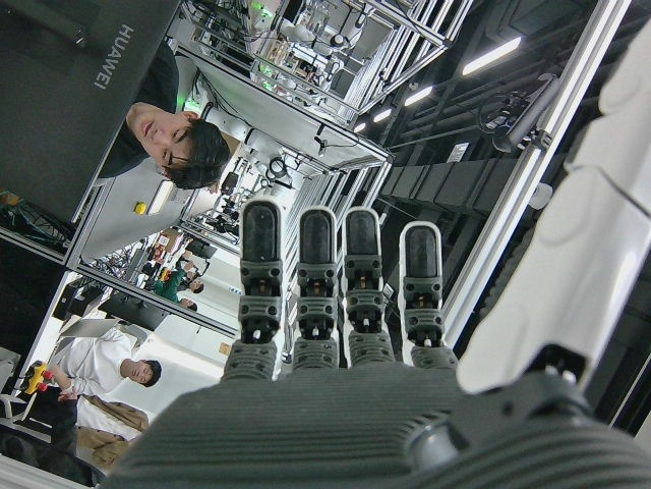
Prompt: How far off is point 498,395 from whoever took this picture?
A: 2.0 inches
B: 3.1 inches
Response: B

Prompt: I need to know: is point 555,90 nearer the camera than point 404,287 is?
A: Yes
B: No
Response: B

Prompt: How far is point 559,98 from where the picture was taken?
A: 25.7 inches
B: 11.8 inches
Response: A

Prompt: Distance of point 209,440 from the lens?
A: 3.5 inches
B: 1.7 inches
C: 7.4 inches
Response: A

